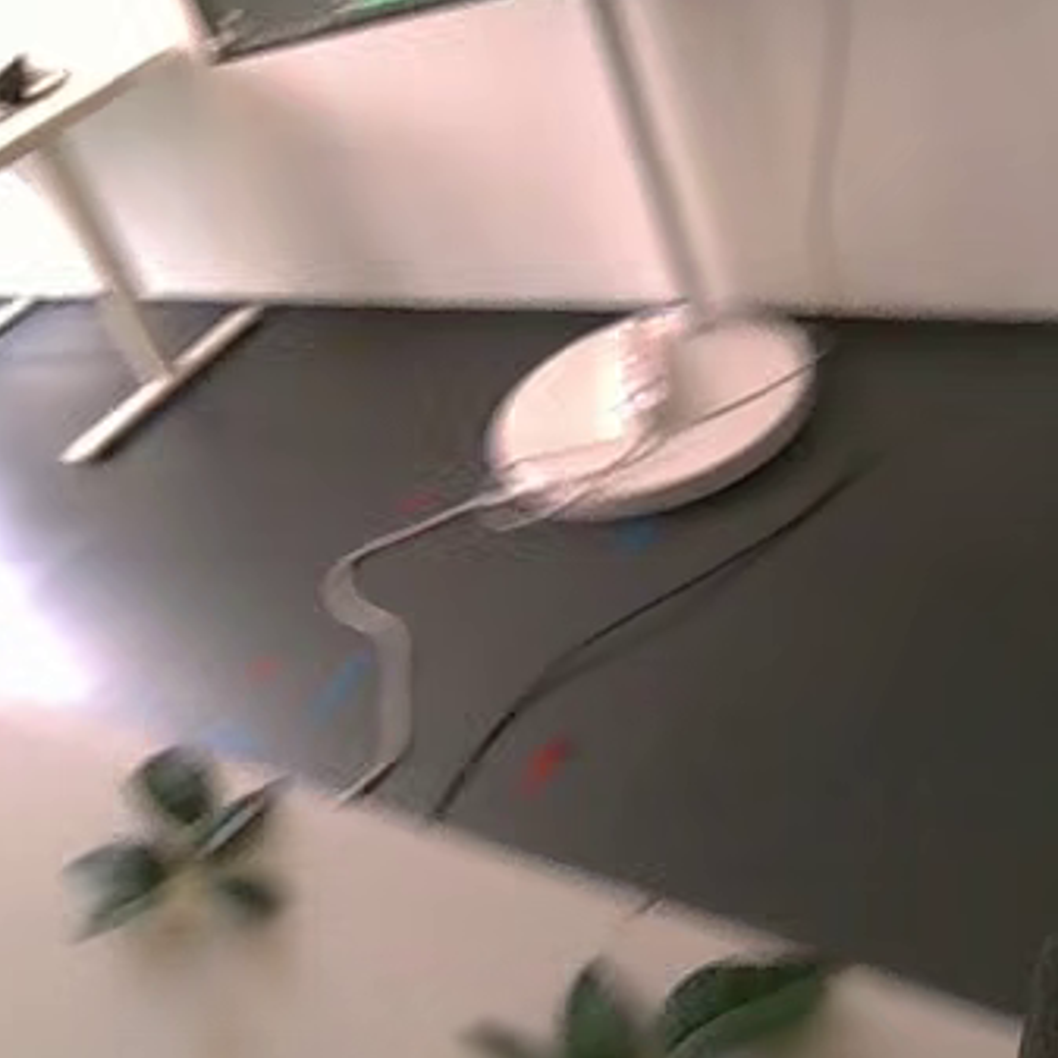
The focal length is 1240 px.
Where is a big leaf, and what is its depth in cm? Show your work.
Location: (598, 1034)
Edge pixels: (560, 1031), (635, 1031)
Size in the image = 635 - 560 = 75 px
Physical size ≈ 2.8 cm
Depth = focal length * physical size / size in the image = 1240 * 2.8 / 75 = 46.3 cm
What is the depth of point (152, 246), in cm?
326.2
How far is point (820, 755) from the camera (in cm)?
144.0
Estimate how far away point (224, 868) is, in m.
0.599
